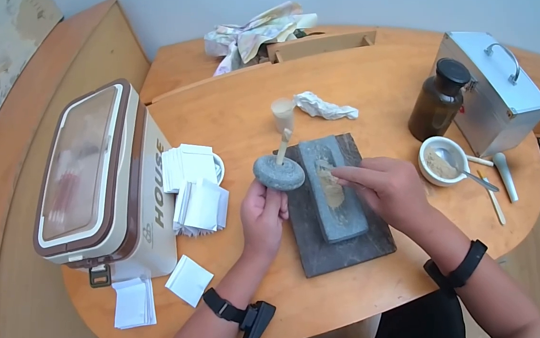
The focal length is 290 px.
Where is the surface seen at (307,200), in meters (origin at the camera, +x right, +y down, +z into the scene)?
(0.059, 0.049, 0.455)

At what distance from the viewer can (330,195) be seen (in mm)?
416

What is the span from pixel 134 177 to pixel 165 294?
0.698 ft

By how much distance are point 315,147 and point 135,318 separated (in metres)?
0.410

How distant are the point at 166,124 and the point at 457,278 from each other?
0.650m

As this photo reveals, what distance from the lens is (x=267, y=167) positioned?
0.392 metres

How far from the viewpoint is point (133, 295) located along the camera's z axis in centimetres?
43.2

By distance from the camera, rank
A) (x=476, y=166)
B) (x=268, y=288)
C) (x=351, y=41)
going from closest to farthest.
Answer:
(x=268, y=288), (x=476, y=166), (x=351, y=41)

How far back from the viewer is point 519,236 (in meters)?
0.394

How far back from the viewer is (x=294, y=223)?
446 millimetres

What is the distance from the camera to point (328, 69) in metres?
0.662

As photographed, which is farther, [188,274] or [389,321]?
[389,321]

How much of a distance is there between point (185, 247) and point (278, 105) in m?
0.308

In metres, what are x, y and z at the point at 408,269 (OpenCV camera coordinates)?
(0.225, 0.160, 0.416)

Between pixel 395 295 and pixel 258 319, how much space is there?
218 millimetres

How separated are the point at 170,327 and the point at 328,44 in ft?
2.633

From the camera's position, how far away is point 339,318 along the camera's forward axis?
39.5 cm

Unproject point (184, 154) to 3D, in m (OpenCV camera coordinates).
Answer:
(-0.150, -0.027, 0.502)

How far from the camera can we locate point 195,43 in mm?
1152

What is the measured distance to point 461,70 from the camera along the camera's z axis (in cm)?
37.9

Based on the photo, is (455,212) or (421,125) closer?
(455,212)

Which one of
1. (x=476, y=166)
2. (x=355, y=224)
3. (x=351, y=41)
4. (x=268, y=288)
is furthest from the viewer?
(x=351, y=41)
